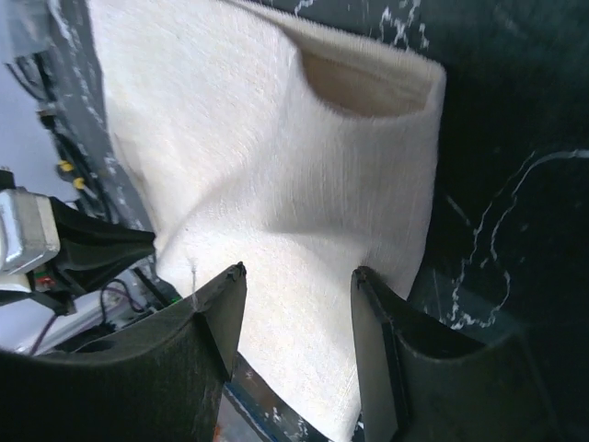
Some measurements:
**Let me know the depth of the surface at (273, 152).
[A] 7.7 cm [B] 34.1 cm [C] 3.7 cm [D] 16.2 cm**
[D] 16.2 cm

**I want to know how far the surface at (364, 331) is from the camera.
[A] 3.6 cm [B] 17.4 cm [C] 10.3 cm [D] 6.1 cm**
[C] 10.3 cm

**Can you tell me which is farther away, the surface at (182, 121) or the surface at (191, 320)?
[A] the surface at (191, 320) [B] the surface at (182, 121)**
[B] the surface at (182, 121)

